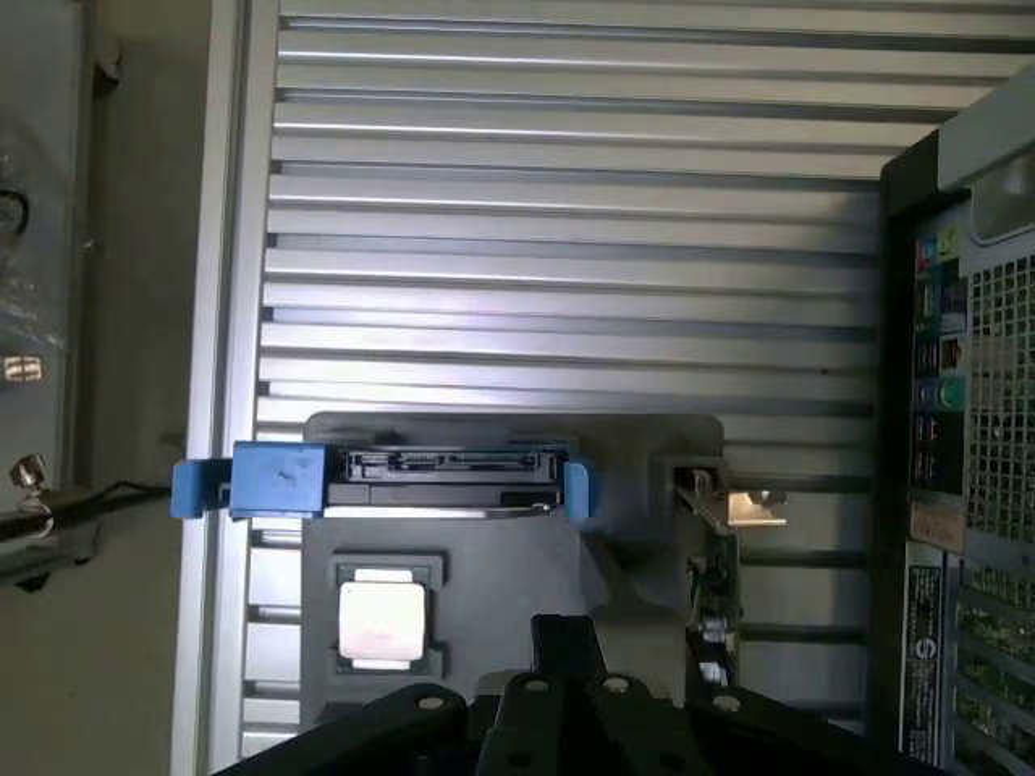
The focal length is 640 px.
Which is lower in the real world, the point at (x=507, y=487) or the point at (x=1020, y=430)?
point at (x=1020, y=430)
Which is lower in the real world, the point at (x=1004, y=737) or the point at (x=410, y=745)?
point at (x=1004, y=737)
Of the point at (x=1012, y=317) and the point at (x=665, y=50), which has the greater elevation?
point at (x=1012, y=317)
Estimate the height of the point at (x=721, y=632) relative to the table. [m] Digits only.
0.074
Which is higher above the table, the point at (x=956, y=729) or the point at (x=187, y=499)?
point at (x=187, y=499)
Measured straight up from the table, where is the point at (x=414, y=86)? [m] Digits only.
0.000
